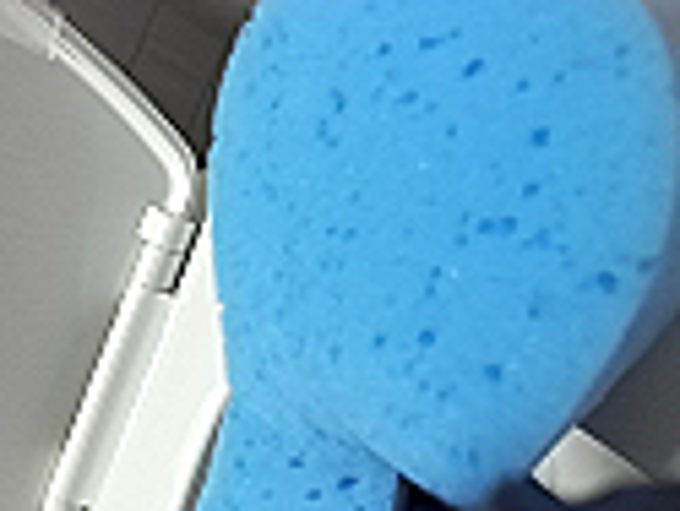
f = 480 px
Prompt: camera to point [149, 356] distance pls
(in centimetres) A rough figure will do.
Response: The depth is 27cm.

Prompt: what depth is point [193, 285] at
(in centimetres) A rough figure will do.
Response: Looks like 26cm.

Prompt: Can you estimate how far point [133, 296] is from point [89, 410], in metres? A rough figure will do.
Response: 0.07m or so.

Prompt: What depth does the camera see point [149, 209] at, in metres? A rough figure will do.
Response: I'd estimate 0.27m.

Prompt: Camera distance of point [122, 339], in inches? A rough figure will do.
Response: That's 10in.

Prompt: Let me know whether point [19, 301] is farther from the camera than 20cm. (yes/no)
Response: Yes

